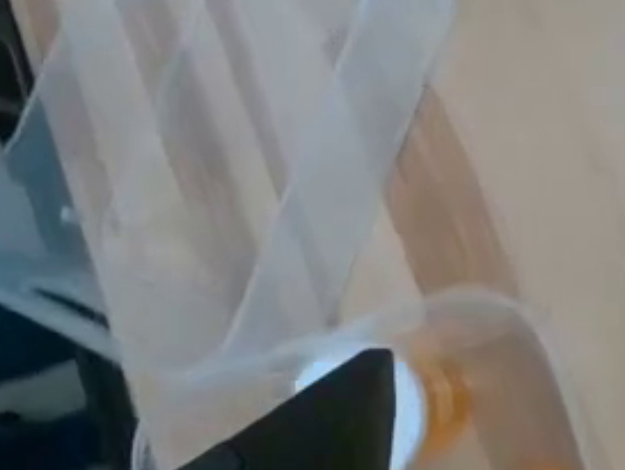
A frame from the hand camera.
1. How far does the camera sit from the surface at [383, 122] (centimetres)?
32.0 cm
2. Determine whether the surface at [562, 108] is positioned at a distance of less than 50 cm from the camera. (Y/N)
Y
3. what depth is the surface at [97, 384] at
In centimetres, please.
35.8 cm
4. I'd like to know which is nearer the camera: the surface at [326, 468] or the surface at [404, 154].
the surface at [326, 468]
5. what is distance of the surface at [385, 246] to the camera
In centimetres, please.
31.3 cm
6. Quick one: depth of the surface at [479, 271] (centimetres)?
29.4 cm
